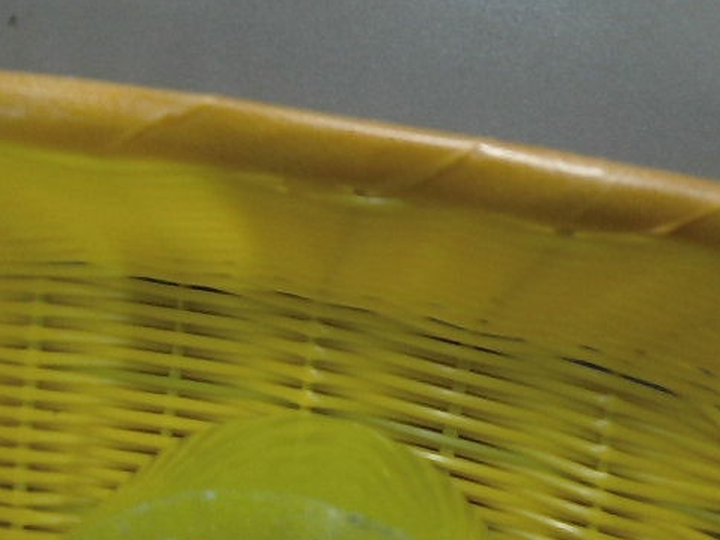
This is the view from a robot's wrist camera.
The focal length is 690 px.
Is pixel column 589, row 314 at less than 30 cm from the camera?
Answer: yes
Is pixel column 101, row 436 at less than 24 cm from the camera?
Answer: yes
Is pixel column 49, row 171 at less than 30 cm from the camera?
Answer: yes
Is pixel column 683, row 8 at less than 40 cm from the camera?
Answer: yes
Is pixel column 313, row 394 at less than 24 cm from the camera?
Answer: yes
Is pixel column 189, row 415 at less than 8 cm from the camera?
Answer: no
